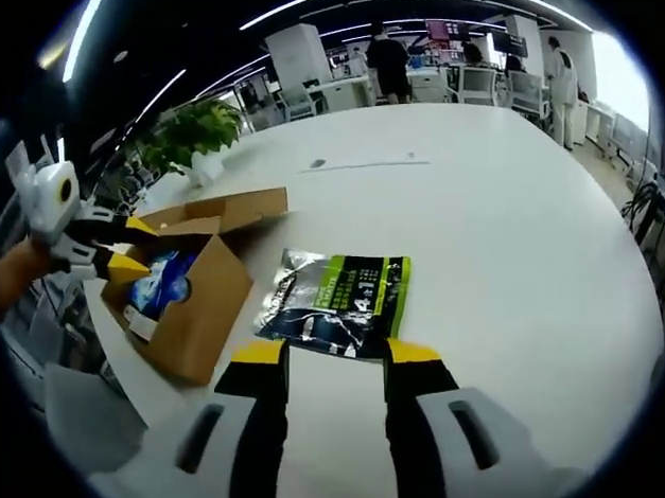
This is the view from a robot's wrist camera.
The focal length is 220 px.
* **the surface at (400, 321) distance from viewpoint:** 20 centimeters
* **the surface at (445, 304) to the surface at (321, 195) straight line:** 28 centimeters
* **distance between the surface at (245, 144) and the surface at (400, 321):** 103 centimeters
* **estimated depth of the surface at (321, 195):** 39 centimeters
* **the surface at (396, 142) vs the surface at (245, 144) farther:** the surface at (245, 144)
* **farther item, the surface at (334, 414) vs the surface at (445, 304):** the surface at (445, 304)
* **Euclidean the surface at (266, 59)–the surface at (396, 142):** 602 centimeters
